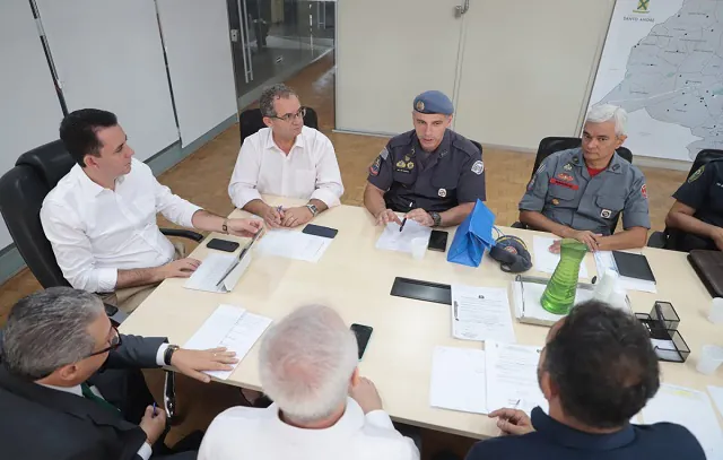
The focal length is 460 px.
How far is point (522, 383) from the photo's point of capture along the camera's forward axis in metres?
1.36

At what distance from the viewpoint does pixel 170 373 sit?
155cm

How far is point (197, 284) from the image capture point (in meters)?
1.76

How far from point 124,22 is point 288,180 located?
2.34 metres

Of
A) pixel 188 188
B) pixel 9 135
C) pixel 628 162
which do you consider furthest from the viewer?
pixel 188 188

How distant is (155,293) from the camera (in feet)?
5.63

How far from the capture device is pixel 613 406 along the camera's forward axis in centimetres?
89

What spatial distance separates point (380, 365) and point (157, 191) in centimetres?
145

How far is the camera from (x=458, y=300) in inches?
66.0

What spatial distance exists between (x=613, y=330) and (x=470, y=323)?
675 mm

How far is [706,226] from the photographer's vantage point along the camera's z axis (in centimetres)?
225

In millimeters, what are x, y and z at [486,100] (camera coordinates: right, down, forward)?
(1319, -1373, 4852)

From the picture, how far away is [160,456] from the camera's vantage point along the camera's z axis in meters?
1.49

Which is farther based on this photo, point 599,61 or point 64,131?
point 599,61

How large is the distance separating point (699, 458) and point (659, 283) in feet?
3.19

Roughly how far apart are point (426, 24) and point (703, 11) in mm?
2406

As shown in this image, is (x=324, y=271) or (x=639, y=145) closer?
(x=324, y=271)

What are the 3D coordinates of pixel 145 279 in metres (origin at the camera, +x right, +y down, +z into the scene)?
(-0.91, 0.21, 1.93)

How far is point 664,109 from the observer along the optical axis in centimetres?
443

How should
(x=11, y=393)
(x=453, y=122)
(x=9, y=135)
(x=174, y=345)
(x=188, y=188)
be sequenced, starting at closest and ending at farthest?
(x=11, y=393)
(x=174, y=345)
(x=9, y=135)
(x=188, y=188)
(x=453, y=122)

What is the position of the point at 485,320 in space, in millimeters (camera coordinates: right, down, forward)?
(428, 313, 1588)

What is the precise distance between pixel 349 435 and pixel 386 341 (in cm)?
55

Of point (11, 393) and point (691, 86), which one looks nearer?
point (11, 393)
